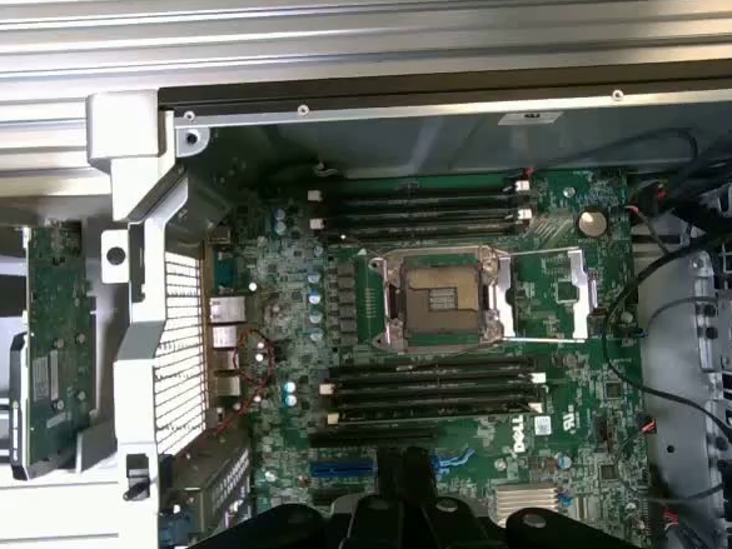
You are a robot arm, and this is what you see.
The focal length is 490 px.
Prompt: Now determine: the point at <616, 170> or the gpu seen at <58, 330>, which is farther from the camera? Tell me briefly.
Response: The point at <616, 170>.

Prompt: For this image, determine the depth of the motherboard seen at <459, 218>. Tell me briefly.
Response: I'd estimate 14.3 inches.

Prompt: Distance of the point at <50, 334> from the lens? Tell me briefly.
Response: I'd estimate 12.2 inches.

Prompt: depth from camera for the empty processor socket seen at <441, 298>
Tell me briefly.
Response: Maybe 14.2 inches.

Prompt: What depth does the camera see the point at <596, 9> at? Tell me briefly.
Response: Its depth is about 15.5 inches.

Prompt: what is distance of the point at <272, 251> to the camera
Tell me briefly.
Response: 14.3 inches from the camera.

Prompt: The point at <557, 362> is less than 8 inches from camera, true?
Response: no

